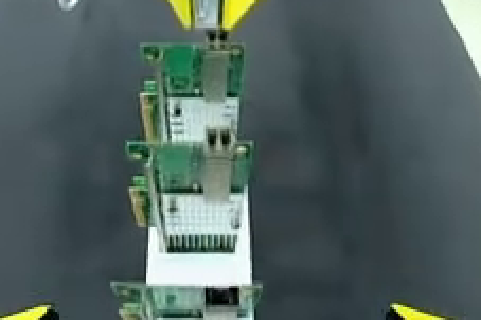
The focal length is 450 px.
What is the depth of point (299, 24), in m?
0.510
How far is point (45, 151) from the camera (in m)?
0.393
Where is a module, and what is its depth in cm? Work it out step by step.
Position in the image: (189, 193)
Opposite edges: (130, 190), (246, 190)
Size in the image = 246 - 130 = 116 px
Physical size ≈ 6.6 cm
Depth = focal length * physical size / size in the image = 450 * 6.6 / 116 = 25.6 cm
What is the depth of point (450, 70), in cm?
47.7
